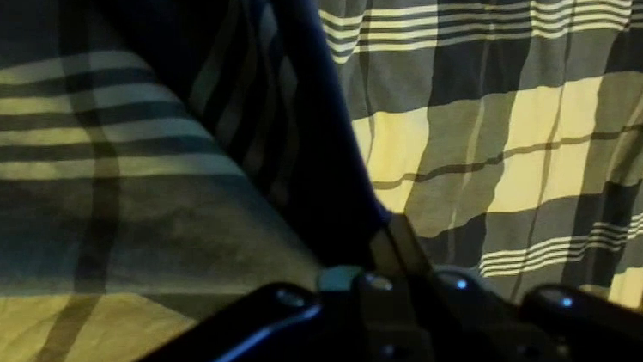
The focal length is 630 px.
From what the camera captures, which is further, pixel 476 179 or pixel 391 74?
pixel 476 179

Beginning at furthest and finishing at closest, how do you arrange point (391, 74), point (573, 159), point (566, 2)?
point (573, 159)
point (566, 2)
point (391, 74)

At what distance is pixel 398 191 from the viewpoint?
2.179 feet

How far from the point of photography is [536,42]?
2.309ft

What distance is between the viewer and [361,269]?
0.145m

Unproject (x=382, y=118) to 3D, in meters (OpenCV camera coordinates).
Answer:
(0.056, -0.059, 0.605)

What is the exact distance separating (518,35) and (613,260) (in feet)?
1.440

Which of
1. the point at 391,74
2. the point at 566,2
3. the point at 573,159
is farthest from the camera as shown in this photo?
the point at 573,159

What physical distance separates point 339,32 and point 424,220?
0.259 meters

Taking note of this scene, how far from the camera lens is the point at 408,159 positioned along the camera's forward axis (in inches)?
25.54

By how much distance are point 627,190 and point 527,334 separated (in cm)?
88.3

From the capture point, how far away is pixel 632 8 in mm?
765

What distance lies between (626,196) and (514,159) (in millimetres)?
242

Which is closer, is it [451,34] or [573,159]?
[451,34]

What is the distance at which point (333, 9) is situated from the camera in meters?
0.523

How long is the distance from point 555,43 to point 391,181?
0.816 ft

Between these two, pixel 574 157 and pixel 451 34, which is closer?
pixel 451 34

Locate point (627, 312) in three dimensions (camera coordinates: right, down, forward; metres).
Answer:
(0.055, 0.024, 0.121)

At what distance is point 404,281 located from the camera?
131 millimetres

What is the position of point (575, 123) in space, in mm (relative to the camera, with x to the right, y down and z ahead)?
(306, -70, 802)

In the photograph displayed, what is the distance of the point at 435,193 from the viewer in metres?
0.699

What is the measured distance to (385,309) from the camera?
0.118m

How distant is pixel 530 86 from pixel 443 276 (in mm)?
640
